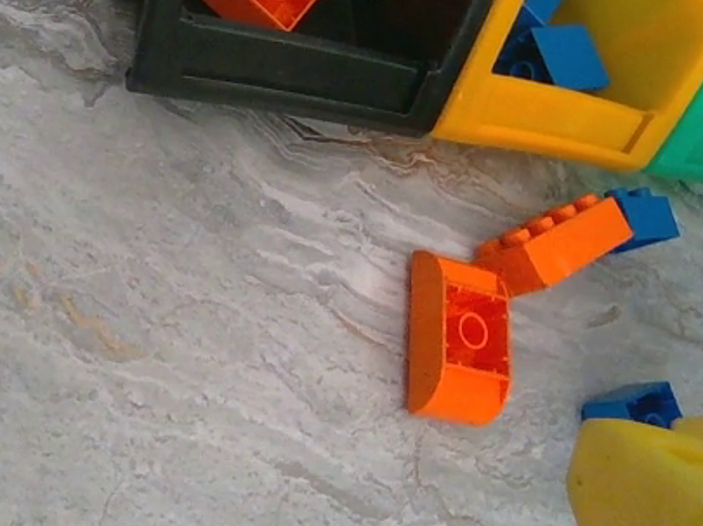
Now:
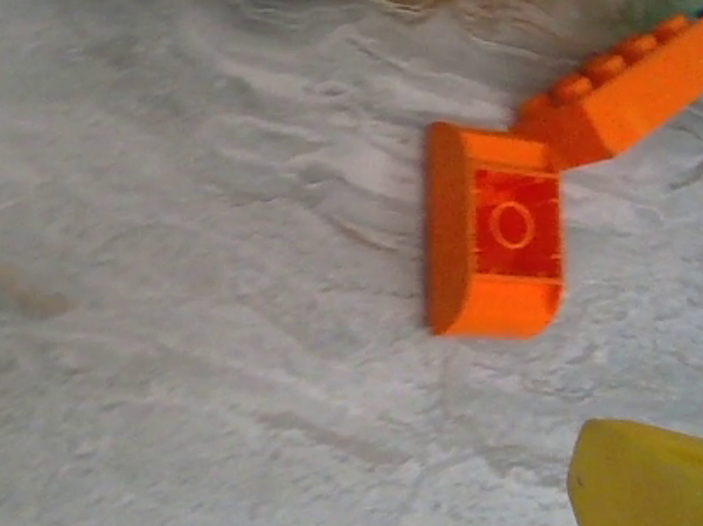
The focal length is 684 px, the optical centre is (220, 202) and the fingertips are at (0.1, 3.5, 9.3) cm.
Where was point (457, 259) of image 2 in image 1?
[431, 354]
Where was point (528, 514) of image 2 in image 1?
out of view
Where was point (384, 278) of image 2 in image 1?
[374, 366]
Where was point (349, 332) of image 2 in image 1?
[347, 405]
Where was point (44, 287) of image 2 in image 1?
[123, 337]
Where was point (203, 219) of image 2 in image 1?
[244, 301]
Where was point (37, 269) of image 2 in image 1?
[120, 322]
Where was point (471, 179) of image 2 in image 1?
[444, 292]
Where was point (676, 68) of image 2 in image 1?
[590, 230]
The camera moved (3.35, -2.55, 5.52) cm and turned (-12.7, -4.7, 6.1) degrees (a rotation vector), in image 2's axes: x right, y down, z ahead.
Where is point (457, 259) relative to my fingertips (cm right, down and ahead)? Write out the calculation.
Same point in image 1: (431, 354)
Lens distortion: small
With the camera's turn undone = (431, 354) rotated by (12.7, 4.7, -6.1) degrees = (496, 176)
Disparity in y = 176 - 259 = -83 px
Pixels from centre = 176 - 202 = -26 px
Depth = (focal length * move down - pixels from centre * move ahead) / disparity = (684 * (-2.55) - (-26) * 5.52) / (-83) = (-1744.2 - (-143.52)) / (-83) = -1600.68 / (-83) = 19.3 cm
Right of the camera = (x - centre x) * depth / focal length = (457 - 220) * 19.3 / 684 = 6.7 cm
Down from the camera = (y - centre y) * depth / focal length = (259 - 202) * 19.3 / 684 = 1.6 cm
Offset = (right, down, depth) - fingertips = (6.7, 1.6, 19.3) - (0.1, 3.5, 9.3) = (6.6, -1.9, 10.0) cm
Is that point where the fingertips would close? no
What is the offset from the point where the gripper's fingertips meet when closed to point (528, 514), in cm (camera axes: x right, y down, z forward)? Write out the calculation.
Same point in image 1: out of view, so can't triangulate
Depth ~ 20.2 cm
Right of the camera = (x - centre x) * depth / focal length = (528 - 220) * 20.2 / 684 = 9.1 cm
Down from the camera = (y - centre y) * depth / focal length = (514 - 202) * 20.2 / 684 = 9.2 cm
Offset = (right, down, depth) - fingertips = (9.1, 9.2, 20.2) - (0.1, 3.5, 9.3) = (9.0, 5.7, 10.9) cm
Is that point where the fingertips would close? no
